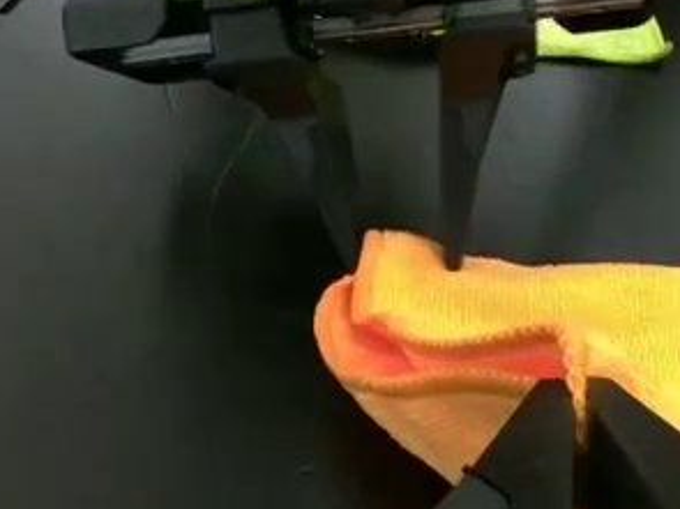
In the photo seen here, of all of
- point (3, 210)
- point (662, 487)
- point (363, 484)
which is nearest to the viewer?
point (662, 487)

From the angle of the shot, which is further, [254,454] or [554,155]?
[554,155]

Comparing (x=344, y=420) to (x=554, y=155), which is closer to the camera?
(x=344, y=420)

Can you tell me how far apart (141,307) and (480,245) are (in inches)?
4.55

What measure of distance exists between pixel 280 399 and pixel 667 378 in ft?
0.39

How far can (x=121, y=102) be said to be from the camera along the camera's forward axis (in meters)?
0.33

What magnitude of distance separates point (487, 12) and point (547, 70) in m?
0.13

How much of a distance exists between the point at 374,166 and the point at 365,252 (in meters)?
0.06

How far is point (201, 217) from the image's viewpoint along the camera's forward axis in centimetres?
28.3

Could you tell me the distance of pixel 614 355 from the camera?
8.56 inches

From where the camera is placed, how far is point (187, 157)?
0.995 feet

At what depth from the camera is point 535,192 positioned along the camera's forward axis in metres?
0.29

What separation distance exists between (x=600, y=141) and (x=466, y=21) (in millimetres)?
113

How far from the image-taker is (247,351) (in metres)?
0.24

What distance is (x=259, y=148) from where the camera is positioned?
1.005 ft

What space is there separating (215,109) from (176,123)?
17 mm

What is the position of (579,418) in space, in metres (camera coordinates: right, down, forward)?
(0.029, 0.020, 0.087)

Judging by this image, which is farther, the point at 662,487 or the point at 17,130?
the point at 17,130

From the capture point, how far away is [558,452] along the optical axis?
0.08 metres

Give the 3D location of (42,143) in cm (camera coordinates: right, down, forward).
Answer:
(-10.8, -4.1, 31.0)

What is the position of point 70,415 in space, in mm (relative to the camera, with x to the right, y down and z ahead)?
(-75, 47, 232)

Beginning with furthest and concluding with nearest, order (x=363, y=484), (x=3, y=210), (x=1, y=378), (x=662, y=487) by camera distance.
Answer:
(x=3, y=210)
(x=1, y=378)
(x=363, y=484)
(x=662, y=487)

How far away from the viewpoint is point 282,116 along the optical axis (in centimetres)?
24.7
